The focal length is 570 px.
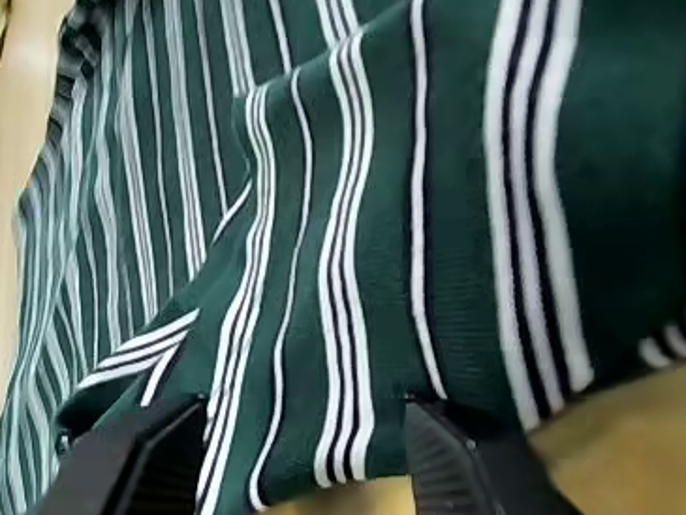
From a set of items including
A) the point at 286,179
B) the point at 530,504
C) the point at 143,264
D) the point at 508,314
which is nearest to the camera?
the point at 530,504

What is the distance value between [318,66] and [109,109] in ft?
0.577

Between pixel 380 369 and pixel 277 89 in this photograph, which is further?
pixel 277 89

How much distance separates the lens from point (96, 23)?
0.299 m

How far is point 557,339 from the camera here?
0.086 meters

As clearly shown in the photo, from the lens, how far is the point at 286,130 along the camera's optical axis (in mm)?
140

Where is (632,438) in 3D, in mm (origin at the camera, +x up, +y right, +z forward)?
(-26, 41, 83)

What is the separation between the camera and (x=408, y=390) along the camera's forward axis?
9.8 centimetres

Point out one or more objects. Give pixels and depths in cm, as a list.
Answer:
- fabric (436,177): 10.2 cm

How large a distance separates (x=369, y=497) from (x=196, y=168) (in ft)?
0.418

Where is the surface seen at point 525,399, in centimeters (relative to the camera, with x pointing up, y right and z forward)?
(-2.2, 2.8, 8.9)

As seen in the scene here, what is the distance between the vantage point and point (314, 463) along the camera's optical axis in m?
0.109

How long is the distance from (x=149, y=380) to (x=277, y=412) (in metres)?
0.066

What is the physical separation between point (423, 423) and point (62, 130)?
0.324 m

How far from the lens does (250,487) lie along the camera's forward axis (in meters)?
0.119

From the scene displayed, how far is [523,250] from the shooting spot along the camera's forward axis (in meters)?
0.089

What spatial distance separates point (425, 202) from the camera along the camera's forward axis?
0.338ft

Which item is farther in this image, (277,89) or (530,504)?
(277,89)
